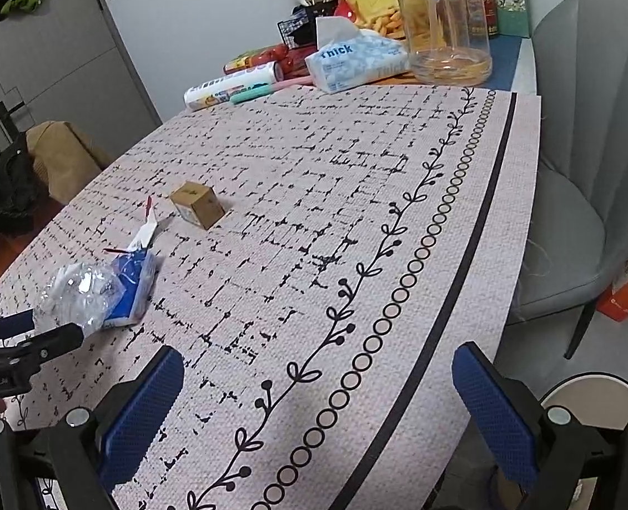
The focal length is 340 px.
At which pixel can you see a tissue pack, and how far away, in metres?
[355, 59], 0.431 metres

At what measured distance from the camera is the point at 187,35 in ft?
3.880

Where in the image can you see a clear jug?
(444, 17)

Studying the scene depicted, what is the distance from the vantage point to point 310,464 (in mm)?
141

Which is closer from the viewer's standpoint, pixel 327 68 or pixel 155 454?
pixel 155 454

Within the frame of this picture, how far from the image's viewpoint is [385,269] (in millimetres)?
212

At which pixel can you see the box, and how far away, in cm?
(199,205), 28.5 cm

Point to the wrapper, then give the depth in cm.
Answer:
(100, 292), 23.0 cm

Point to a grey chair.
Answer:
(611, 117)

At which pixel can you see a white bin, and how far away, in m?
(588, 400), 0.385 m

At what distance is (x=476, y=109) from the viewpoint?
328 mm

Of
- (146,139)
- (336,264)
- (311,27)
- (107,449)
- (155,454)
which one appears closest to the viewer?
(107,449)

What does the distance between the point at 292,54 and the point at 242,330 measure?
0.642m

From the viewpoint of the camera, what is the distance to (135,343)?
225 millimetres

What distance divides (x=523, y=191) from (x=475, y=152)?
6.7cm

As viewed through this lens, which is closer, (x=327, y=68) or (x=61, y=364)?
(x=61, y=364)

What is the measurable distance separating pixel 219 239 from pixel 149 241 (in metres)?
0.086

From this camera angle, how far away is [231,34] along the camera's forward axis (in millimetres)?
1077

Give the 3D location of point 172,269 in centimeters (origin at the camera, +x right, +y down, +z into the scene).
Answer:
(-12.0, 1.3, 27.3)

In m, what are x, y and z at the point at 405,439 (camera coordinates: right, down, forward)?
(0.042, 0.086, 0.138)

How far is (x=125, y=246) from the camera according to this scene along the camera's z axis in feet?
1.079

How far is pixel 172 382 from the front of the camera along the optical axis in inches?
4.05

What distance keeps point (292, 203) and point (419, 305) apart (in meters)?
0.149
